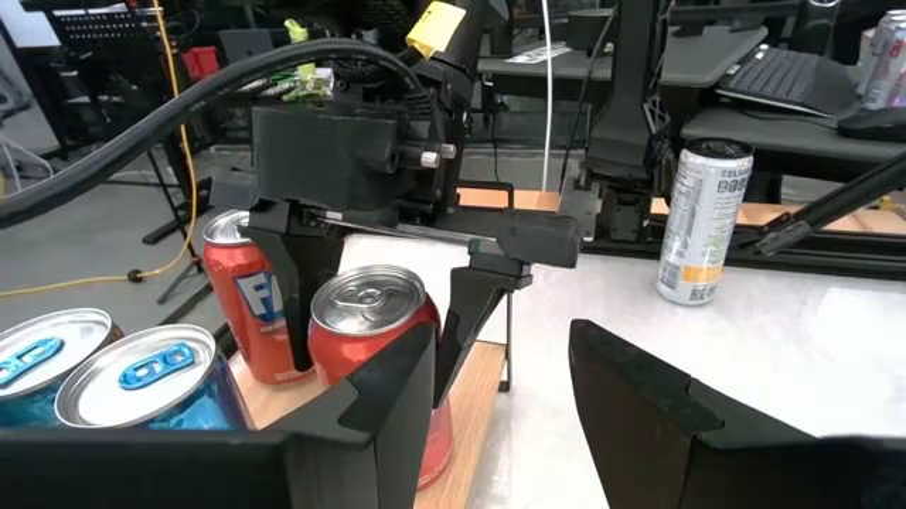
> Sorting detections by x descending, would the blue can seen at column 156, row 383 come before or after an object sitting exactly at the image centre?
after
> Would the blue can seen at column 156, row 383 appear on the left or right if this photo were shown unmirrored?
left
